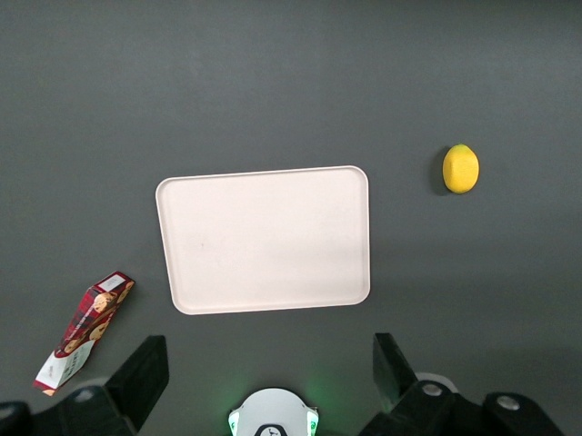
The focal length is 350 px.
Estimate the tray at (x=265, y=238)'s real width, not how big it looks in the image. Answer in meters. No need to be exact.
0.26 meters.
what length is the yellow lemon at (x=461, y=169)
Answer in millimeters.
83 millimeters.
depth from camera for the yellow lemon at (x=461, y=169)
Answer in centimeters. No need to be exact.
58 centimeters.
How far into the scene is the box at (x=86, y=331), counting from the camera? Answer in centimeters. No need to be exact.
61 centimeters.
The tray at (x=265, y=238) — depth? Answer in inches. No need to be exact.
25 inches.
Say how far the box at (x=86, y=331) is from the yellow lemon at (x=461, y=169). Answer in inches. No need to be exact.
27 inches.
